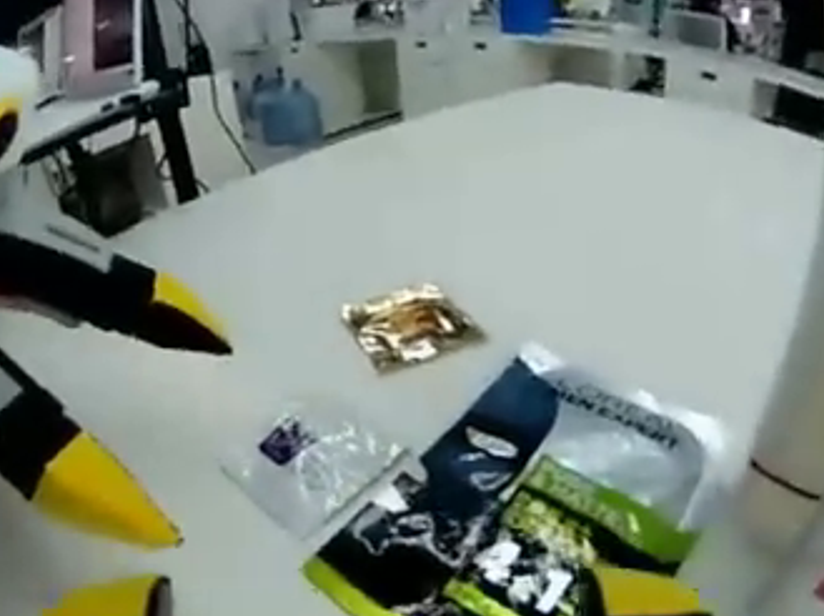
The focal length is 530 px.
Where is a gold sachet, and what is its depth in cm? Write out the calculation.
Position in the image: (412, 326)
Endpoints: (355, 341), (464, 311)
Span in the image = √((464 − 355)² + (341 − 311)²) = 113 px
True span ≈ 6.5 cm
Depth = focal length × true span ÷ span in the image = 530 × 6.5 ÷ 113 = 30.5 cm
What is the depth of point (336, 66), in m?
3.339
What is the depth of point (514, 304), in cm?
30.0
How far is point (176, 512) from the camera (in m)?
0.204
